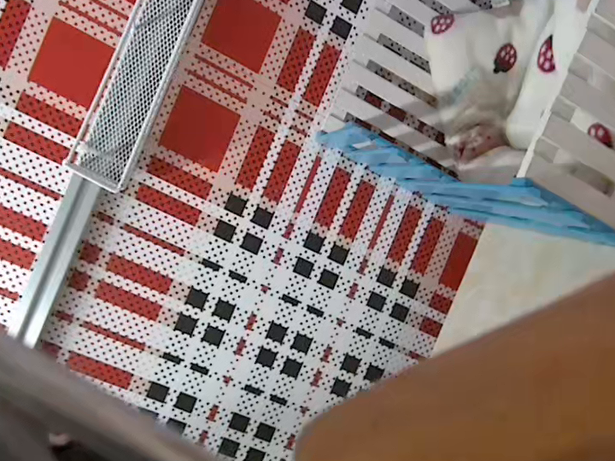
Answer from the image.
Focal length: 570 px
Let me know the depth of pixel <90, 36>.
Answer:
62cm
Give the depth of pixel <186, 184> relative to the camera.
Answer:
65cm
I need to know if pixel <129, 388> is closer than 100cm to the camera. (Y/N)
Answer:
Y
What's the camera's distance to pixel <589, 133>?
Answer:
45cm
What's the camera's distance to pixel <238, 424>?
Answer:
68cm
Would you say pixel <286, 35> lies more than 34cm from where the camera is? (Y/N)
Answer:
Y
